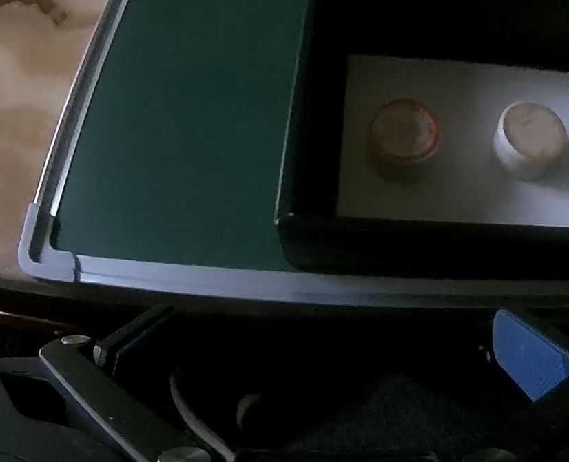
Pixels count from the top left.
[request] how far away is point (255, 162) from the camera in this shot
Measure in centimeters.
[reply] 29.1 centimeters.
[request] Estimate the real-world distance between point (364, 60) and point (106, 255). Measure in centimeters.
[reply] 19.4 centimeters.
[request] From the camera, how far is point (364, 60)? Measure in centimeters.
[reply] 30.6 centimeters.
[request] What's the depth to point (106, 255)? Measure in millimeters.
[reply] 280 millimeters.
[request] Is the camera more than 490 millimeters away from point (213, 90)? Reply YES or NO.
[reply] NO.
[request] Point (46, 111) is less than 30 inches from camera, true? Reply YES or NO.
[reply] YES.
